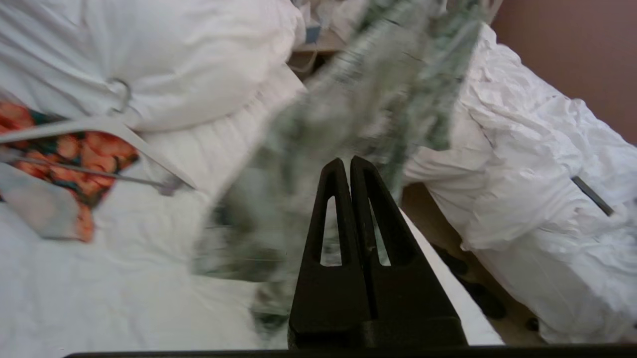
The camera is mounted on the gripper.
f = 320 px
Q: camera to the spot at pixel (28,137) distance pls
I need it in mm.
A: ~697 mm
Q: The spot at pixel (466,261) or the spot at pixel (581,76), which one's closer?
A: the spot at pixel (466,261)
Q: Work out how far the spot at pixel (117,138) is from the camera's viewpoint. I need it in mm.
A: ~769 mm
